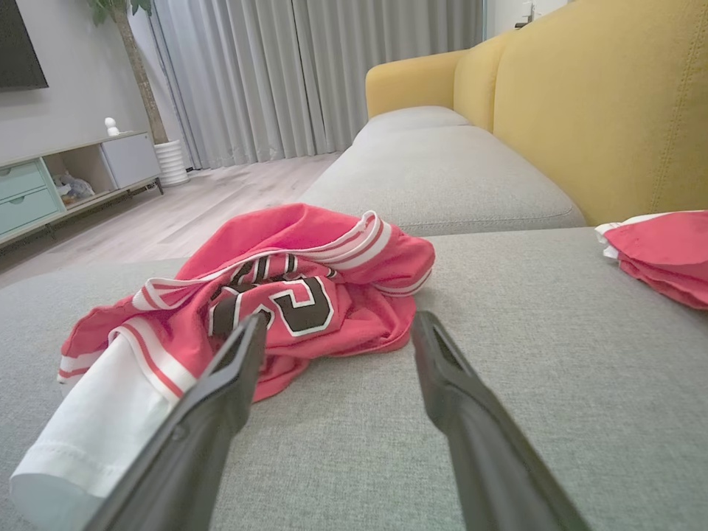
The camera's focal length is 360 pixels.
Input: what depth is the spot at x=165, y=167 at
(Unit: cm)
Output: 313.8 cm
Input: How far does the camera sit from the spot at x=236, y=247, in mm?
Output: 288 mm
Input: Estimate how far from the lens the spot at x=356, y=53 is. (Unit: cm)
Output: 335.1 cm
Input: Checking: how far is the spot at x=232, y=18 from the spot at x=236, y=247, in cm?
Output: 388.7 cm
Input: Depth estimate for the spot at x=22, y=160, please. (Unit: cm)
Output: 180.5 cm
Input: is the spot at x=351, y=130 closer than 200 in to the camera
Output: Yes
